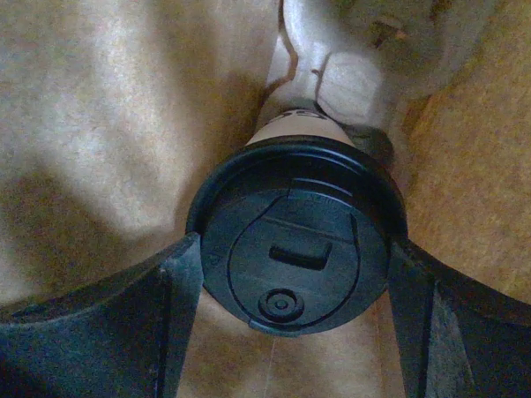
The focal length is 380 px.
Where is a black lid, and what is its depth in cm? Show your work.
Pixel: (296, 214)
Opposite edges: (196, 197), (387, 268)
Apparent span = √((387 - 196)² + (268 - 197)²) = 204 px
Real span ≈ 7.3 cm
Distance from the camera = focal length · real span / apparent span = 380 · 7.3 / 204 = 13.6 cm
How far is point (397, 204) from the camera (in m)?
0.135
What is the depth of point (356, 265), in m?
0.137
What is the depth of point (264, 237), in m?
0.133
